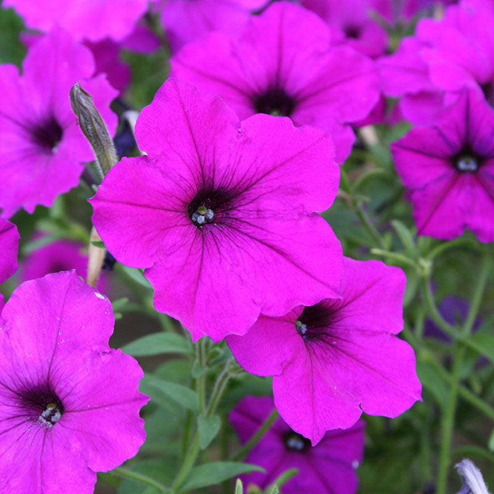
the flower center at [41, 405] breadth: 1.2 centimeters
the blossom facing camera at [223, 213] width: 6.2 centimeters
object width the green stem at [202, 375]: 0.2 centimeters
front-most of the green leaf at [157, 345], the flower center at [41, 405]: the flower center
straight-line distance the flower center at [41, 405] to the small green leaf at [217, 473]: 5.9 centimeters
